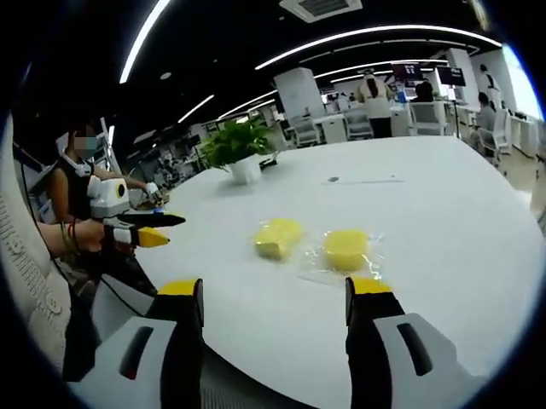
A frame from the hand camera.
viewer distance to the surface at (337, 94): 16.5 ft
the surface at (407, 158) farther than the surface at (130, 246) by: 1.0 ft
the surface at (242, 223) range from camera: 1.8 ft
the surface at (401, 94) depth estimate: 10.2 ft
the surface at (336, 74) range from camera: 15.7 ft
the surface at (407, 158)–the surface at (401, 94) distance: 14.7 ft
